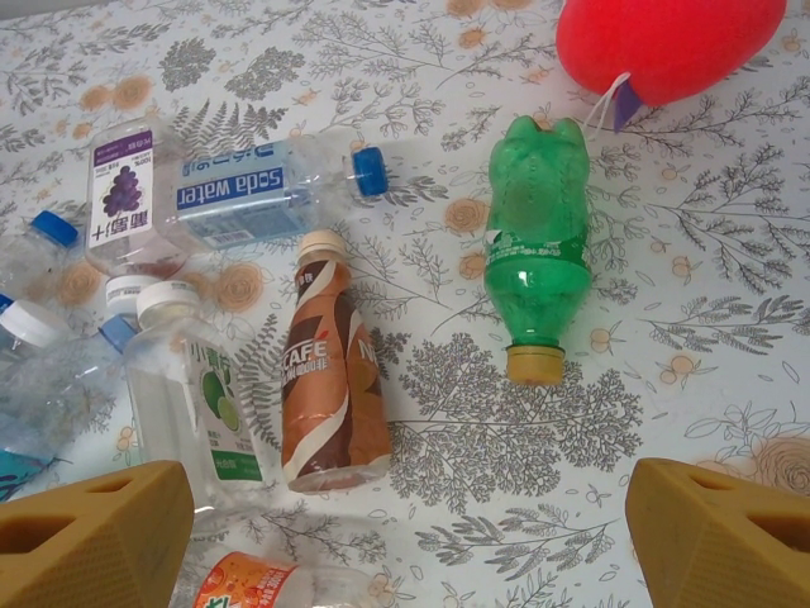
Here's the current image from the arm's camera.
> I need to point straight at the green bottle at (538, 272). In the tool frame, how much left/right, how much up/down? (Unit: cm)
7 cm to the right; 3 cm down
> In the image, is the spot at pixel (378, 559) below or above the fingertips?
below
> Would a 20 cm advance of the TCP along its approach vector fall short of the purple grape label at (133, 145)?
yes
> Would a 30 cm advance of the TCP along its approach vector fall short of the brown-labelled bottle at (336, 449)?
no
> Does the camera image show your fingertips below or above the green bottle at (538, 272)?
below
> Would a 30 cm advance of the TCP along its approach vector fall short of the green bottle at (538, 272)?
no
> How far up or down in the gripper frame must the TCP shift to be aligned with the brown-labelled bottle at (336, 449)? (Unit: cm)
11 cm down
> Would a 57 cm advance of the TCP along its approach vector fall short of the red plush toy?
no
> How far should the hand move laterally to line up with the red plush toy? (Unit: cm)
15 cm to the right
